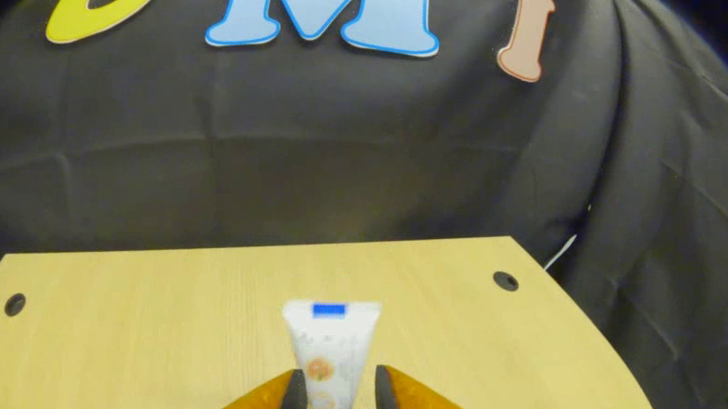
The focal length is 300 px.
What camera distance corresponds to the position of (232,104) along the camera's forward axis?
0.46m

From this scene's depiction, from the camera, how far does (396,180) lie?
603mm

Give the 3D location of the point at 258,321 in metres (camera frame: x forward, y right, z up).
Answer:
(0.365, -0.147, -0.183)

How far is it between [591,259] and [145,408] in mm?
1159

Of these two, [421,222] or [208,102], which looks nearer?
[208,102]

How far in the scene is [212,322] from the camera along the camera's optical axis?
34.3cm

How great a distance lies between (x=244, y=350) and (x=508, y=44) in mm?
791

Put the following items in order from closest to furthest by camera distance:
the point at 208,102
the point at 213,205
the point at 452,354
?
1. the point at 452,354
2. the point at 208,102
3. the point at 213,205

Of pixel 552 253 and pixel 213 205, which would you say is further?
pixel 552 253

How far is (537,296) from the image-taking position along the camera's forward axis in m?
0.50

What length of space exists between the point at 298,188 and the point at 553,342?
56.9cm

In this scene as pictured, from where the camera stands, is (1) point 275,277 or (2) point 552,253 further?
(2) point 552,253

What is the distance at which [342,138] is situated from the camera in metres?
0.53

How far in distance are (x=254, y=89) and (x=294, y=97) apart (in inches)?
2.81

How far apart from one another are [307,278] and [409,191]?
0.980 feet

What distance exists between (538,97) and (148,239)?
37.73 inches

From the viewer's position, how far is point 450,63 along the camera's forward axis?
1.635 ft

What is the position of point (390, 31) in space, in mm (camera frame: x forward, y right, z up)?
(445, 54, 353)

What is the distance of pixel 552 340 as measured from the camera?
38.8 cm

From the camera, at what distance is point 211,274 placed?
43.3 centimetres

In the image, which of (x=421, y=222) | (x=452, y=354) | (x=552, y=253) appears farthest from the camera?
(x=552, y=253)

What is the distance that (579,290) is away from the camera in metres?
0.78

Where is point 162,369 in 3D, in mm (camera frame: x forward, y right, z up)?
(248, -247, -222)
